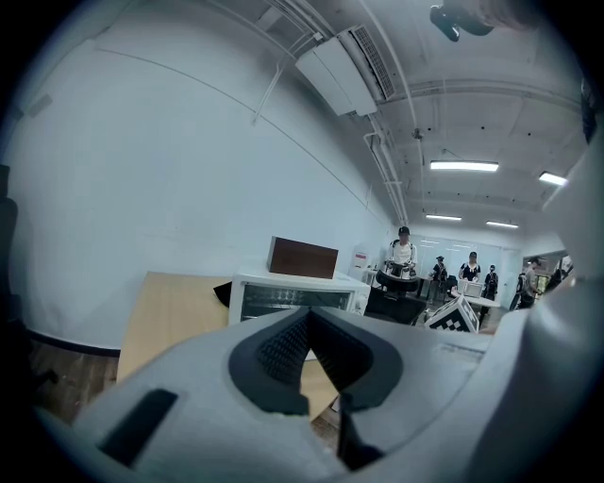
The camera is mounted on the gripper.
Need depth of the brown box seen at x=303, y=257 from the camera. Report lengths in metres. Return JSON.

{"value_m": 0.405}

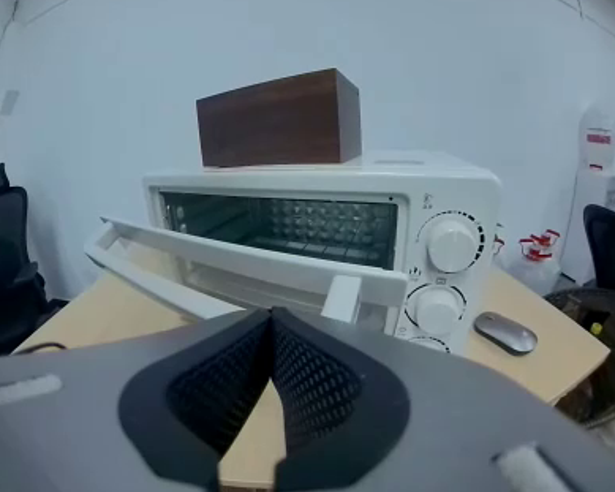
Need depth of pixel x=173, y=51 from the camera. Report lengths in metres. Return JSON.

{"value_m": 0.784}

